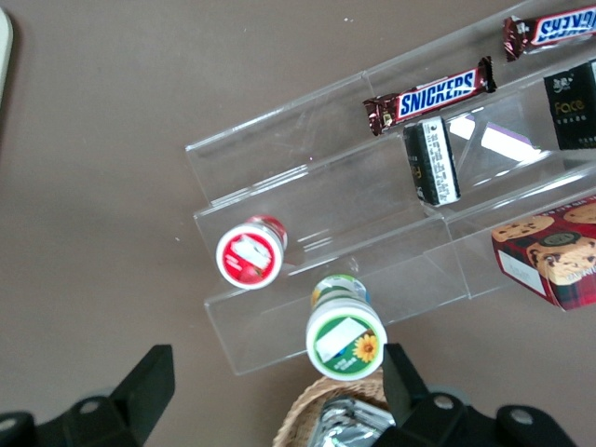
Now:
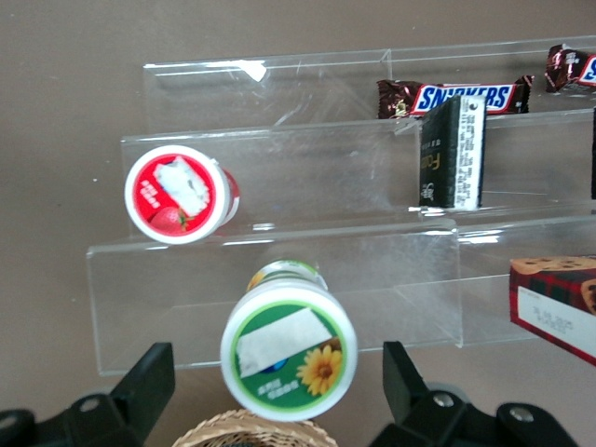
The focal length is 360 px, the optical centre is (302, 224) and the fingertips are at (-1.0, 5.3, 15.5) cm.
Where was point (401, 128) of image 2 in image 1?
[391, 141]
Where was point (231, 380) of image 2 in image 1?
[318, 365]
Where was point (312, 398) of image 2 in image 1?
[366, 364]
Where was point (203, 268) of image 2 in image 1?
[278, 293]
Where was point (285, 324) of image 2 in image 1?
[339, 329]
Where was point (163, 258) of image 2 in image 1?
[252, 295]
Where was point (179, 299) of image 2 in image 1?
[268, 315]
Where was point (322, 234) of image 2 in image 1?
[351, 250]
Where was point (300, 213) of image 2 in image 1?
[334, 229]
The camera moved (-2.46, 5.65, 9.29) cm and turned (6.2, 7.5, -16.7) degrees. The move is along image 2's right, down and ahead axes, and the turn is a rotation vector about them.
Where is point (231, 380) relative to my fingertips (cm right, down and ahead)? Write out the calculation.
In image 1: (318, 365)
Lens distortion: small
Without the rotation = (318, 365) rotated by (-6.2, -7.5, 16.7) degrees = (221, 405)
Parallax in y = 405 - 380 = 25 px
Pixels from centre = 405 - 224 = 181 px
Depth = (focal length · move down - pixels from centre · move ahead) / parallax = (360 · 5.65 - 181 · 9.29) / 25 = (2034 - 1681.49) / 25 = 352.51 / 25 = 14.1 cm
Right of the camera = (x - centre x) · depth / focal length = (231 - 302) · 14.1 / 360 = -2.8 cm
Down from the camera = (y - centre y) · depth / focal length = (380 - 224) · 14.1 / 360 = 6.1 cm
From the fingertips = (right, down, depth) - fingertips = (-2.8, 6.1, 14.1) - (-1.0, 5.3, 15.5) = (-1.8, 0.8, -1.4) cm
Between the fingers? yes
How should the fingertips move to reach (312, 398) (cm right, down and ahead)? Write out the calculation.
In image 1: (366, 364)
Lens distortion: small
Without the rotation = (366, 364) rotated by (-6.2, -7.5, 16.7) degrees = (271, 416)
Parallax in x = 271 - 312 = -41 px
Pixels from centre = 271 - 302 = -31 px
Depth = (focal length · move right - pixels from centre · move ahead) / parallax = (360 · (-2.46) - (-31) · 9.29) / (-41) = (-885.6 - (-287.99)) / (-41) = -597.61 / (-41) = 14.6 cm
Right of the camera = (x - centre x) · depth / focal length = (312 - 302) · 14.6 / 360 = 0.4 cm
Down from the camera = (y - centre y) · depth / focal length = (398 - 224) · 14.6 / 360 = 7.1 cm
From the fingertips = (right, down, depth) - fingertips = (0.4, 7.1, 14.6) - (-1.0, 5.3, 15.5) = (1.4, 1.8, -0.9) cm
Between the fingers? maybe
